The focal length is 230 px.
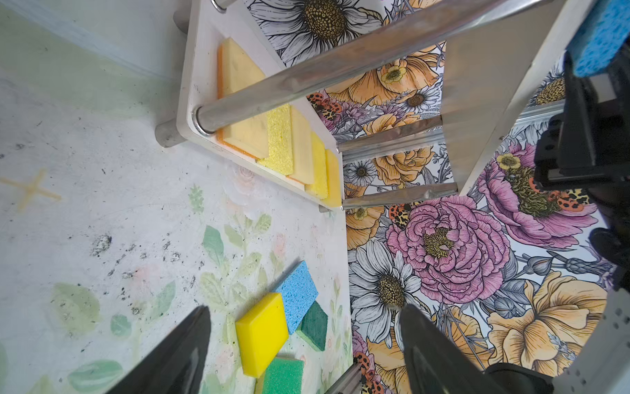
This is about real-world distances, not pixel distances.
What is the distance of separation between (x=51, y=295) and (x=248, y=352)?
222 millimetres

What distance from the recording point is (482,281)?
74.1 centimetres

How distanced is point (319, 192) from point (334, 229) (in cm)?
32.1

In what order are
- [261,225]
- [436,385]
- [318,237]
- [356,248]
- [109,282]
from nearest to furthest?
[436,385]
[109,282]
[261,225]
[318,237]
[356,248]

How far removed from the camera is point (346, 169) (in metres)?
1.047

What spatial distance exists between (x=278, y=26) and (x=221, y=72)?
0.360 m

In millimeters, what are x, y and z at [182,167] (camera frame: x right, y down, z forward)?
(-160, -34, 274)

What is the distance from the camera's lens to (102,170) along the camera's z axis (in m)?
0.201

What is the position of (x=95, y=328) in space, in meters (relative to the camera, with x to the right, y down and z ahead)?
(-0.178, 0.099, 0.186)

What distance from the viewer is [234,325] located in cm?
32.1

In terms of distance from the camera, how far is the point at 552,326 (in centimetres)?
65.6

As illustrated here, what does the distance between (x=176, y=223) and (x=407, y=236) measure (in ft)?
2.576

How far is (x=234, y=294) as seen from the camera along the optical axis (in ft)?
1.074

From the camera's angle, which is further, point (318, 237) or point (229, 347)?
point (318, 237)

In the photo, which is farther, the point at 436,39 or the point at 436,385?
the point at 436,39

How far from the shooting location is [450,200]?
83.8 cm

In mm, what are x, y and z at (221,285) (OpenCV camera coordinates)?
(-124, 110, 308)

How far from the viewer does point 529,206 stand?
0.743 metres

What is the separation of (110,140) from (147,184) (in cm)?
4.8

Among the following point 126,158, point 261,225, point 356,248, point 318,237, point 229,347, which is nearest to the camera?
point 126,158

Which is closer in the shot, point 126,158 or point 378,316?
point 126,158

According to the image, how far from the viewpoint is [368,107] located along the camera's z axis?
30.65 inches

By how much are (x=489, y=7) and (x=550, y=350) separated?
2.868 ft
